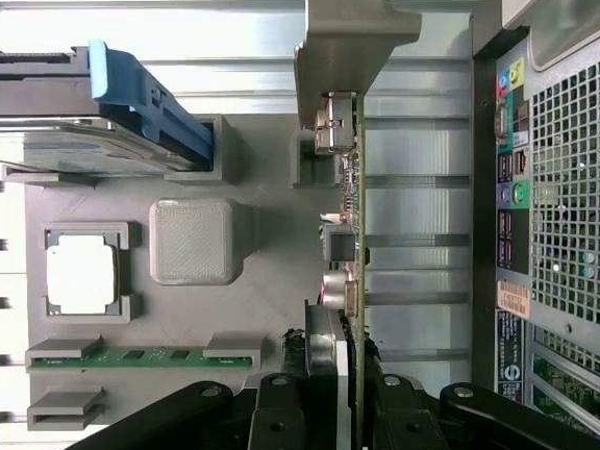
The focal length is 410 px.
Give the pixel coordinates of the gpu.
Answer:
(345, 232)

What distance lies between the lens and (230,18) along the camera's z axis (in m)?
0.276

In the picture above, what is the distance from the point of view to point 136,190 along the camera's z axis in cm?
27.1

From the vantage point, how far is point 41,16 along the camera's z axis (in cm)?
28.0

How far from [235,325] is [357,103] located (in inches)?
7.71

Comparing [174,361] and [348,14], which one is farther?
[174,361]

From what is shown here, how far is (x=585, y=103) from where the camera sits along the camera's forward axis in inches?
7.00

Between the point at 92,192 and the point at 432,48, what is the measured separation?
9.69 inches

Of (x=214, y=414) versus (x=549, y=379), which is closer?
(x=214, y=414)

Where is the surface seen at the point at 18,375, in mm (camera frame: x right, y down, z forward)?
(-195, 104, 285)

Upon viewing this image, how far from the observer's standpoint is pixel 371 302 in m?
0.279

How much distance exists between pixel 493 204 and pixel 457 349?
0.332 ft

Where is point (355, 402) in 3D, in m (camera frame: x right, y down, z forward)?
(0.016, 0.050, 0.114)

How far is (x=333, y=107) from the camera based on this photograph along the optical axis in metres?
0.120

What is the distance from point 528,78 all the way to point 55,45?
300mm

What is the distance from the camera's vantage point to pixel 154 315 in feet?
0.901

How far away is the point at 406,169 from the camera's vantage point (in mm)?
276
